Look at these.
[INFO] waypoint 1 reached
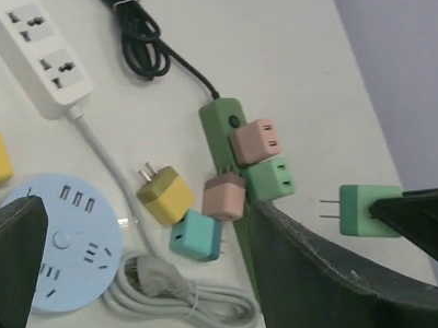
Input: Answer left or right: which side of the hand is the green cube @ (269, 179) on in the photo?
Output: right
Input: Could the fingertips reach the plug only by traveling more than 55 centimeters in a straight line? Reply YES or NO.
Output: NO
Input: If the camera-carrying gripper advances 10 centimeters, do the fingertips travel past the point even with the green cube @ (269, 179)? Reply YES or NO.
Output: NO
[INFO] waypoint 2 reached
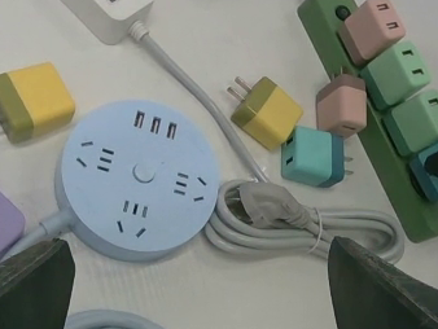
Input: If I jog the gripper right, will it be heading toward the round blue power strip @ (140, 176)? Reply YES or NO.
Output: NO
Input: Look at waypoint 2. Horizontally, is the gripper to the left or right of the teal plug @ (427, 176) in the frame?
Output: left
